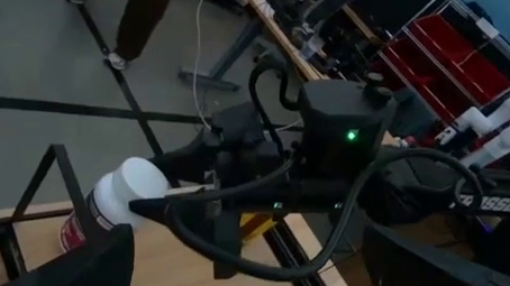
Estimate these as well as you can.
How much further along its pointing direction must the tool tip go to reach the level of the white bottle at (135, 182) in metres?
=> 0.218 m
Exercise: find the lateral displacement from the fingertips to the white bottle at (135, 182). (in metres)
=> Left: 0.090 m
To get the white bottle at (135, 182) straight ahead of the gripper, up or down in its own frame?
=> Down
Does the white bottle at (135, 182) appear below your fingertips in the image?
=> No
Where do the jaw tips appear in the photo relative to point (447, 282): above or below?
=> Above
